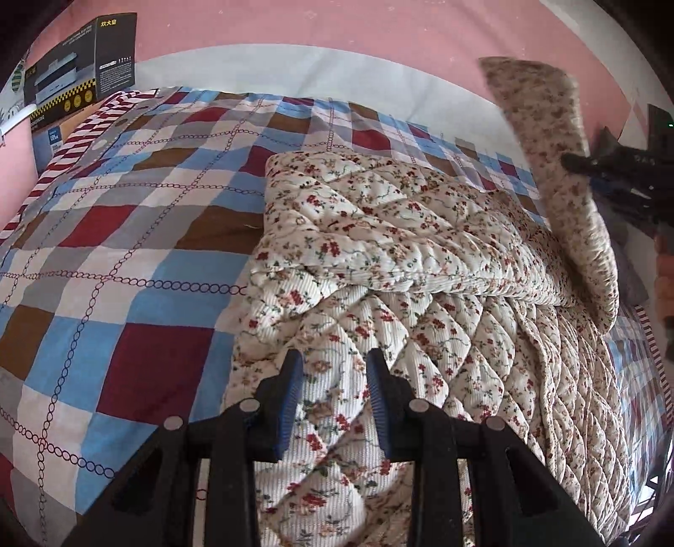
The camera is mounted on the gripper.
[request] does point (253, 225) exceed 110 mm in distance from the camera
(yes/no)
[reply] Yes
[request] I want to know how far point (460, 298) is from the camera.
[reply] 198 mm
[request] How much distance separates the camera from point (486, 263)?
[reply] 176 mm
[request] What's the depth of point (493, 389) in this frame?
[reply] 154 mm
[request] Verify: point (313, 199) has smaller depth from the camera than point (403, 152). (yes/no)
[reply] Yes
